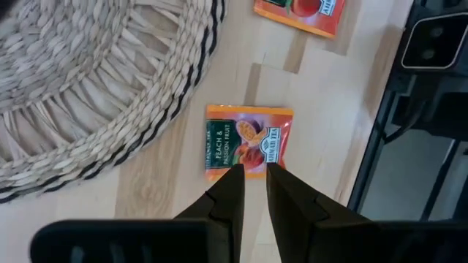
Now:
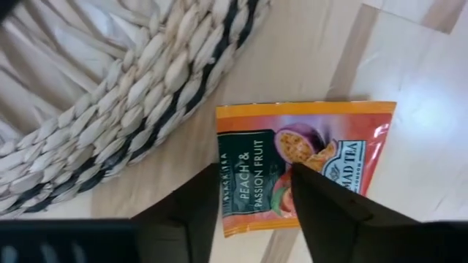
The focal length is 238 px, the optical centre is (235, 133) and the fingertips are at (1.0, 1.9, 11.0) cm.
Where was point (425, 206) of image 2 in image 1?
[313, 163]
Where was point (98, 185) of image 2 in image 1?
[125, 161]
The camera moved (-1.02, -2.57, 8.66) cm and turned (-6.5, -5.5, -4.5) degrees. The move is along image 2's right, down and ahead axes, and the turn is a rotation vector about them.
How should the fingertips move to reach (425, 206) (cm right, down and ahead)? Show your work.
In image 1: (313, 163)
Lens distortion: small
With the camera's turn undone = (313, 163) rotated by (6.5, 5.5, 4.5) degrees = (337, 144)
Disparity in x = 337 - 425 = -88 px
Pixels from centre = 337 - 235 = 102 px
Depth = (focal length * move right - pixels from centre * move ahead) / disparity = (238 * (-1.02) - 102 * 8.66) / (-88) = (-242.76 - 883.32) / (-88) = -1126.08 / (-88) = 12.8 cm
Right of the camera: about 10.4 cm
Down from the camera: about 4.0 cm
From the fingertips = (right, down, depth) - fingertips = (10.4, 4.0, 12.8) - (1.0, 1.9, 11.0) = (9.4, 2.1, 1.8) cm
If I closed now, would that point be between the fingertips? no
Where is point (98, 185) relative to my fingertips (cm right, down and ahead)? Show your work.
In image 1: (125, 161)
Lens distortion: small
With the camera's turn undone = (125, 161) rotated by (6.5, 5.5, 4.5) degrees = (151, 126)
Disparity in y = 126 - 185 = -59 px
Pixels from centre = 126 - 133 = -7 px
Depth = (focal length * move down - pixels from centre * move ahead) / disparity = (238 * (-2.57) - (-7) * 8.66) / (-59) = (-611.66 - (-60.62)) / (-59) = -551.04 / (-59) = 9.3 cm
Right of the camera = (x - centre x) * depth / focal length = (98 - 235) * 9.3 / 238 = -5.4 cm
Down from the camera = (y - centre y) * depth / focal length = (185 - 133) * 9.3 / 238 = 2.0 cm
From the fingertips = (right, down, depth) - fingertips = (-5.4, 2.0, 9.3) - (1.0, 1.9, 11.0) = (-6.4, 0.1, -1.7) cm
If I closed now, would that point be between the fingertips? no
